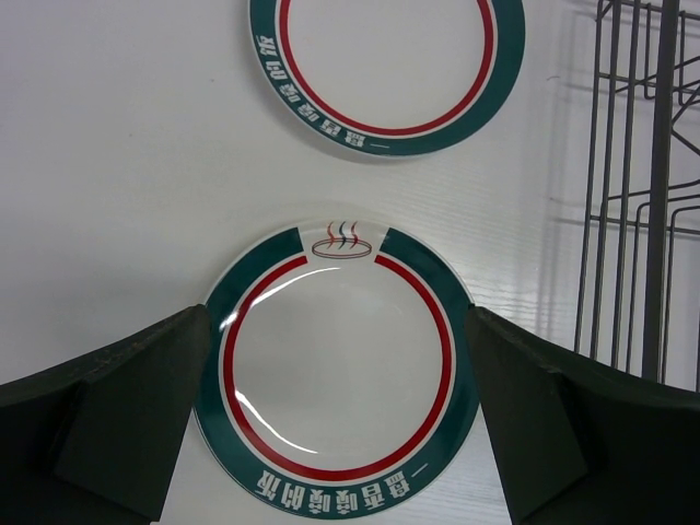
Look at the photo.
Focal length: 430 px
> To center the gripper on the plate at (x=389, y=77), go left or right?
Right.
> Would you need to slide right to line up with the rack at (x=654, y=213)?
Yes.
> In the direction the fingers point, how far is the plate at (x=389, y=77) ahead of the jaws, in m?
~0.223 meters.
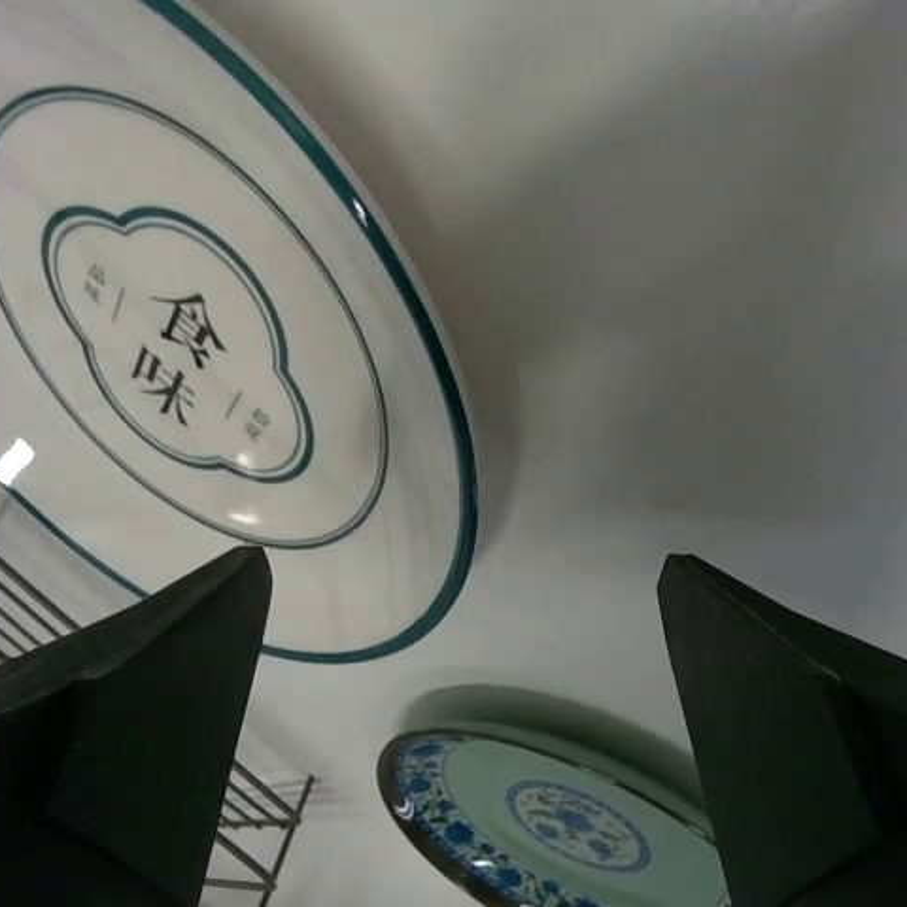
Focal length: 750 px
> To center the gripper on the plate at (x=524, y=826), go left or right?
Right.
